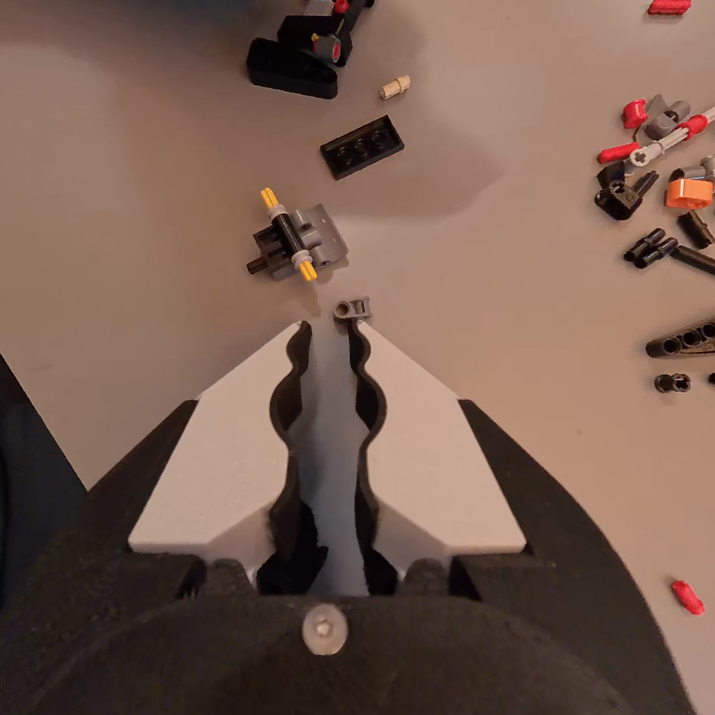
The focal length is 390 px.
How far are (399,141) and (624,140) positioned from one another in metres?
0.10

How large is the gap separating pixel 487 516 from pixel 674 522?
13.2cm

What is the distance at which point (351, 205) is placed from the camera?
16.4 cm

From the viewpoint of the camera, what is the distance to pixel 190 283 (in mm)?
157

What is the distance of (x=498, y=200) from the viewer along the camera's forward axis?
16.8 centimetres

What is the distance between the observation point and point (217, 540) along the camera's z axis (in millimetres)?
62

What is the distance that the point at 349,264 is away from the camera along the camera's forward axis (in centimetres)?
16.1

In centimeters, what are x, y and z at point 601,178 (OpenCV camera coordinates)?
(10.0, -7.4, 16.9)

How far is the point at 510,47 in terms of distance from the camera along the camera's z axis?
6.97 inches

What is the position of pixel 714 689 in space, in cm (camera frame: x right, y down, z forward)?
(12.6, 11.8, 14.7)

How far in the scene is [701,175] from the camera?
0.17 metres

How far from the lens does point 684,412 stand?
0.16 metres

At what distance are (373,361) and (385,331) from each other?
52 millimetres

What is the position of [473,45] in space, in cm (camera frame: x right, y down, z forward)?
(5.0, -13.8, 17.6)

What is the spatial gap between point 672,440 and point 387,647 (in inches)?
6.31

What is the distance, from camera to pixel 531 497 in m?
0.07

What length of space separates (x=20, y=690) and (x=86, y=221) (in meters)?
0.17

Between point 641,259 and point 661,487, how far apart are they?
0.09m
